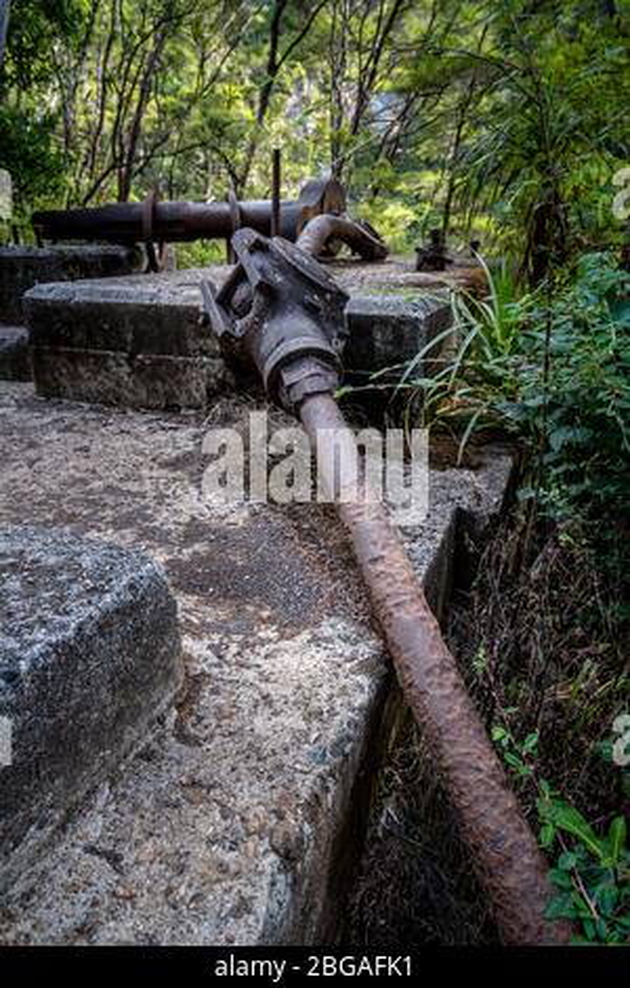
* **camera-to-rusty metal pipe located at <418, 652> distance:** 1.36 metres
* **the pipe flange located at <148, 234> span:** 0.30 metres
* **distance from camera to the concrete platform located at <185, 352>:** 2.27 metres
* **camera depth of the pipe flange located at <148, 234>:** 3.17 metres
